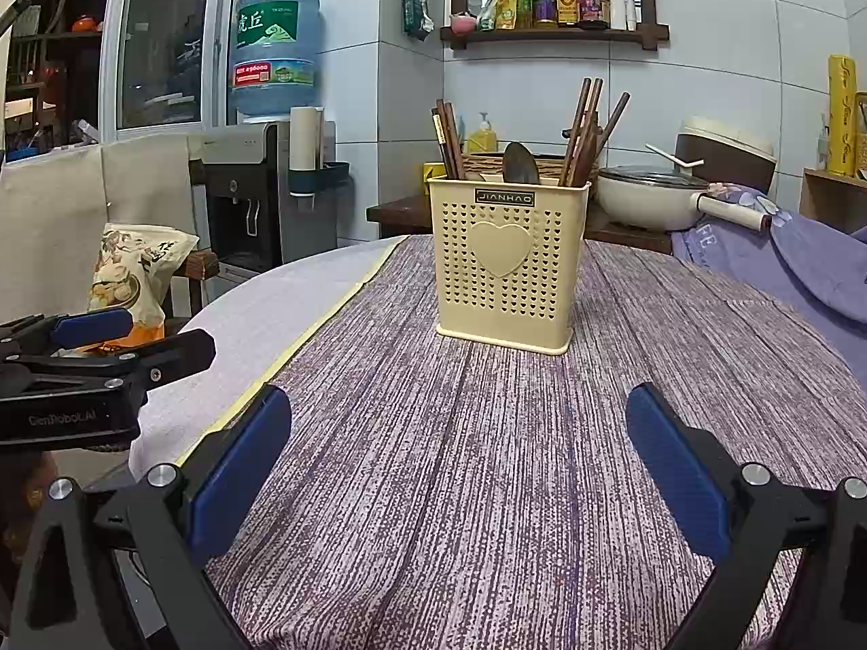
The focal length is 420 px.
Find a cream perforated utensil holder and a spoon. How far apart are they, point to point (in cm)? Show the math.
Cream perforated utensil holder: pixel (507, 245), depth ~ 36.4 cm
Spoon: pixel (518, 165), depth ~ 39.6 cm
Offset across the image ~ 8.1 cm
Depth offset = 39.6 - 36.4 = 3.2 cm
Straight-line distance = sqrt(offset across the image**2 + depth offset**2) = sqrt(8.1**2 + 3.2**2) = 8.7 cm
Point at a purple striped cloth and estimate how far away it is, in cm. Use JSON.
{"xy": [458, 530], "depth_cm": 19.1}
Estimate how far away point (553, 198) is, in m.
0.34
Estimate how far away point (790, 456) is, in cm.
20.4
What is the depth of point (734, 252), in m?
0.73
